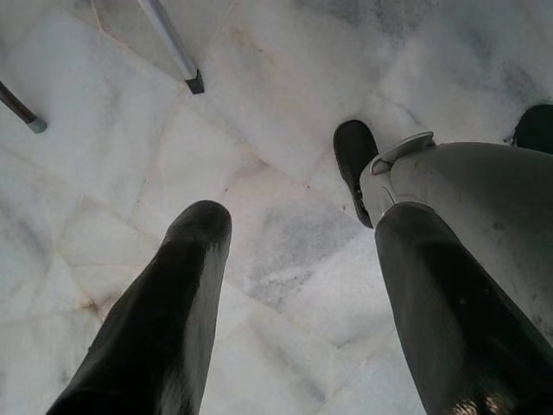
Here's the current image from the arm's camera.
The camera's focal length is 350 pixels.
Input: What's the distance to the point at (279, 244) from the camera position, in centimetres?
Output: 64.8 cm
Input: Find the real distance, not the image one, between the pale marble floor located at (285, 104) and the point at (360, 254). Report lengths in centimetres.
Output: 30.3 cm
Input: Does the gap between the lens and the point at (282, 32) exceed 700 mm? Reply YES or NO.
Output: NO
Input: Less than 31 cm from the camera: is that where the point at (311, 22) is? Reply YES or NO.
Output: NO
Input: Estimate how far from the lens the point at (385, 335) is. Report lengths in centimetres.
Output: 66.7 cm
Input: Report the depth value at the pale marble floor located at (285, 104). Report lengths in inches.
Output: 23.2 in
